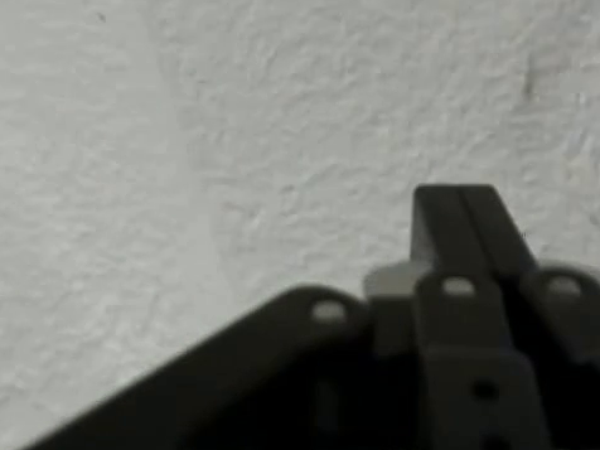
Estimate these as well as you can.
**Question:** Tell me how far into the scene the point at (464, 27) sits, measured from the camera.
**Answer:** I'd say 20.7 cm.

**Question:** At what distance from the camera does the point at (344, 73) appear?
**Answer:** The depth is 21.5 cm.

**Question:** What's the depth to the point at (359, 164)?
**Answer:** 21.8 cm from the camera.

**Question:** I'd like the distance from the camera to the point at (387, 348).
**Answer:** The depth is 12.5 cm.

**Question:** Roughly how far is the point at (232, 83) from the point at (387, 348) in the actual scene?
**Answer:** Roughly 10.9 cm in a straight line.

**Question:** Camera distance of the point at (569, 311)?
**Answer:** It's 12.4 cm away.

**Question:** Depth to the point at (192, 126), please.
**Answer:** The depth is 22.0 cm.

